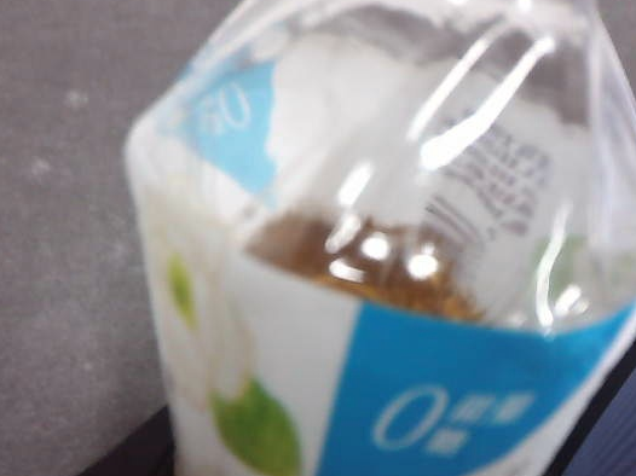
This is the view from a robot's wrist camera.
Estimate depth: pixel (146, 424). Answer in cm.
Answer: 9.5cm
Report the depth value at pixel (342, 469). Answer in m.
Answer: 0.115m
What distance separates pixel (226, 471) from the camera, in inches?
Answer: 4.1in
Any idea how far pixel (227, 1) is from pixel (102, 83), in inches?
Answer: 6.9in
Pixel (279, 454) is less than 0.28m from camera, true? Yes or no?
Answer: Yes
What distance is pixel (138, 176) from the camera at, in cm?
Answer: 33.8cm
